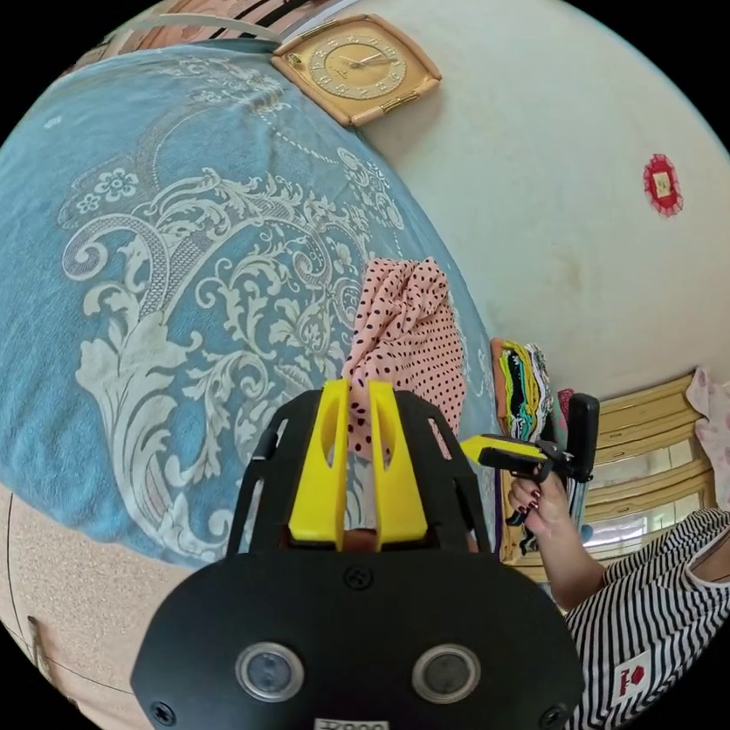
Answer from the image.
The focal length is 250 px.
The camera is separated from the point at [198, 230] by 0.182 m.
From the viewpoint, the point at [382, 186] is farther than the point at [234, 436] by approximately 0.484 m.
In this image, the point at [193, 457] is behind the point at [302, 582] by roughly 0.092 m.
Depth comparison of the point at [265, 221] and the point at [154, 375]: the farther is the point at [265, 221].
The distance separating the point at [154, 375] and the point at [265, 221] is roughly 0.218 m.
